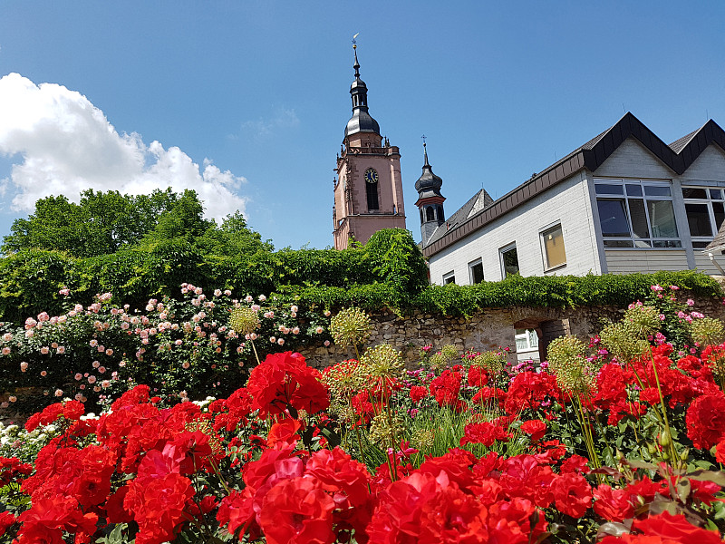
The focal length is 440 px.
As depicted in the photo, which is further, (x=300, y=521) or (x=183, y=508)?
(x=183, y=508)

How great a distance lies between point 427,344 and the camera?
1034 centimetres

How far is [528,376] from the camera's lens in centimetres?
322

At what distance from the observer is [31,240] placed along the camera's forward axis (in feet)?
78.3

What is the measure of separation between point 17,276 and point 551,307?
1203 cm

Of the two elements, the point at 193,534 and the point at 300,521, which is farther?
the point at 193,534

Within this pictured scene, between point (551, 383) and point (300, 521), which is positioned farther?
point (551, 383)

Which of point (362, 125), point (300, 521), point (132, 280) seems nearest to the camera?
point (300, 521)

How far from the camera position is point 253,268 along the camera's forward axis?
1001 cm

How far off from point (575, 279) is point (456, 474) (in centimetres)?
1178

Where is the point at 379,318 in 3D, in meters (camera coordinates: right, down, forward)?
(0.39, 1.08, 10.20)

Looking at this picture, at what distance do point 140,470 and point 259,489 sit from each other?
2.66ft

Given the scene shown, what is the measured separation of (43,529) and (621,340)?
2932 mm

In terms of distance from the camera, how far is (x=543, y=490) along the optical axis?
4.91 feet

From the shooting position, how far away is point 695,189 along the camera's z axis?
14.6 m

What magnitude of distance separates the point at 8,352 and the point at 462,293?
351 inches

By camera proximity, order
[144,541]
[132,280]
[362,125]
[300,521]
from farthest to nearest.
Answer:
[362,125], [132,280], [144,541], [300,521]

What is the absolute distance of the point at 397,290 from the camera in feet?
33.7

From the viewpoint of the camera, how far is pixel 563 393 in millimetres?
3135

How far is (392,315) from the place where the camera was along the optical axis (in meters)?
10.3

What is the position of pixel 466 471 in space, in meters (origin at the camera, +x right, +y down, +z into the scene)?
(0.29, 0.55, 1.22)

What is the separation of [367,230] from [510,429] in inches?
1506

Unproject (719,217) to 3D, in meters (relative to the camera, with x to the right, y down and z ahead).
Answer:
(11.81, -1.82, 14.59)
